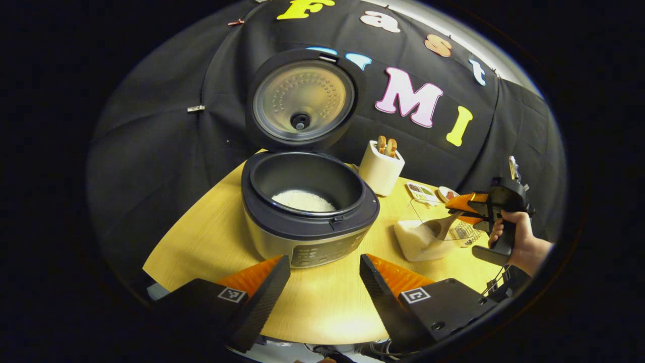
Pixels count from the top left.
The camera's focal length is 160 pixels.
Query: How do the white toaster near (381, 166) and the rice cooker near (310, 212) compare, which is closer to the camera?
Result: rice cooker
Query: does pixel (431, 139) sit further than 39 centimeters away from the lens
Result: yes
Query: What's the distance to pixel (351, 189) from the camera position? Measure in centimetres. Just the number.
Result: 33.2
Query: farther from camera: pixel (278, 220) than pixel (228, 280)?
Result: yes
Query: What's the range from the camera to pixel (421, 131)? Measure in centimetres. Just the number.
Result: 72.8
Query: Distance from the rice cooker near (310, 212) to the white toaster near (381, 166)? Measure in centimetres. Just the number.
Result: 38.6
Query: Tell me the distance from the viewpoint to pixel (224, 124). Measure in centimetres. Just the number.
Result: 68.4
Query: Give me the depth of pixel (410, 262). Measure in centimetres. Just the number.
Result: 32.5
